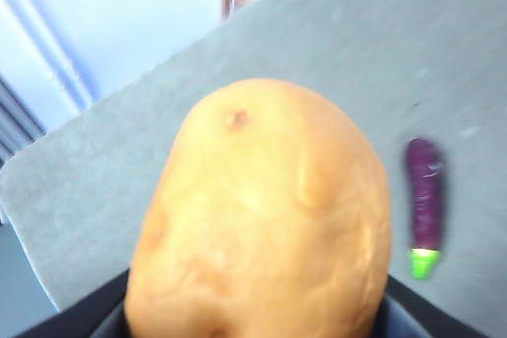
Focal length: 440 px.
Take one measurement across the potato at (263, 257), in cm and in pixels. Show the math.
Physical span ≈ 5.3 cm
Endpoints: (140, 236), (386, 279)
Apparent span = √((386 - 140)² + (279 - 236)²) = 250 px
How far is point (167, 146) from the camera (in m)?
0.607
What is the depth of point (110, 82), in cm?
130.2
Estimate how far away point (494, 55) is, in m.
0.615
